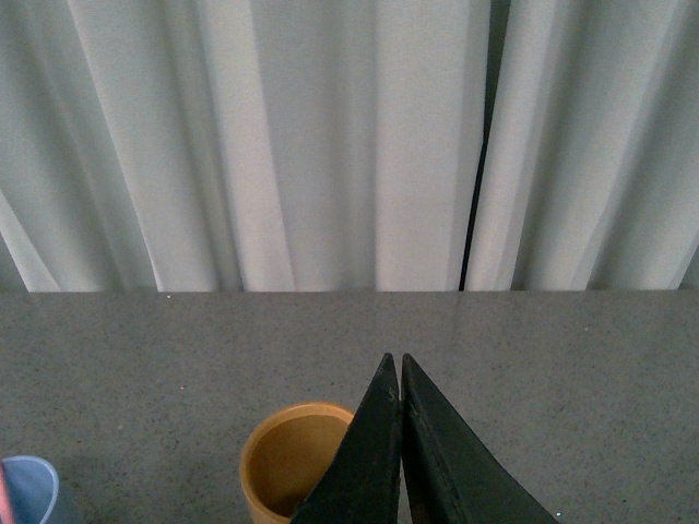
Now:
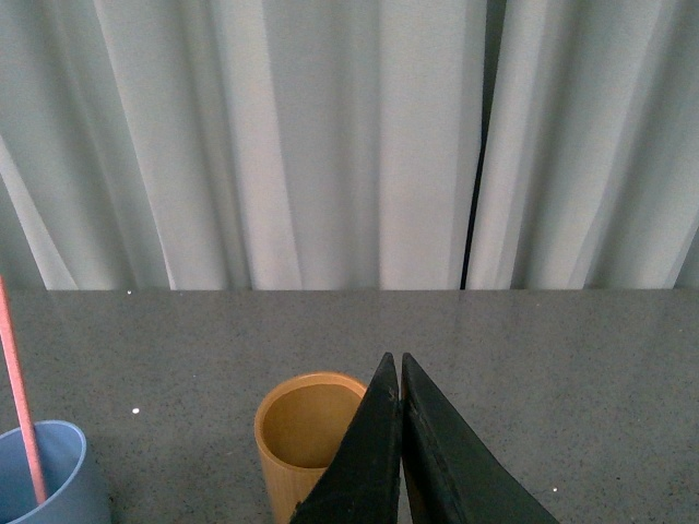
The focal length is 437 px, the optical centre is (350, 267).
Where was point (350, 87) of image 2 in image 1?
[344, 81]
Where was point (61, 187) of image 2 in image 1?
[38, 186]
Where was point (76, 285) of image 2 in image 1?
[59, 287]
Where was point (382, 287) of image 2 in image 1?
[378, 289]
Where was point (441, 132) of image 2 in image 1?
[441, 129]
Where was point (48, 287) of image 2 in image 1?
[29, 289]
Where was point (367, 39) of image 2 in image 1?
[362, 29]
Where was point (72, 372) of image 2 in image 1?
[54, 384]
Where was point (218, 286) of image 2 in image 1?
[208, 287]
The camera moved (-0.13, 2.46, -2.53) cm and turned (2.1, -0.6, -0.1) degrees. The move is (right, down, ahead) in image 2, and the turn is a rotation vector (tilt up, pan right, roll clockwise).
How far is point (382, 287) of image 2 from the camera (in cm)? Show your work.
Match in image 1: (378, 289)
Lens distortion: small
Without the rotation = (378, 289) rotated by (-2.1, 0.6, 0.1) degrees = (383, 305)
Shift in y = 305 − 287 = 18 px
Pixels from centre = 305 − 267 = 38 px
Depth = (focal length × move down − pixels from centre × move ahead) / shift = (437 × 2.46 − 38 × (-2.53)) / 18 = (1075.02 − (-96.14)) / 18 = 1171.16 / 18 = 65.1 cm
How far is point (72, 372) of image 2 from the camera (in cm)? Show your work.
Match in image 1: (54, 384)
Lens distortion: small
Without the rotation = (54, 384) rotated by (-2.1, 0.6, 0.1) degrees = (57, 400)
Shift in y = 400 − 372 = 28 px
Pixels from centre = 400 − 267 = 133 px
Depth = (focal length × move down − pixels from centre × move ahead) / shift = (437 × 2.46 − 133 × (-2.53)) / 28 = (1075.02 − (-336.49)) / 28 = 1411.51 / 28 = 50.4 cm
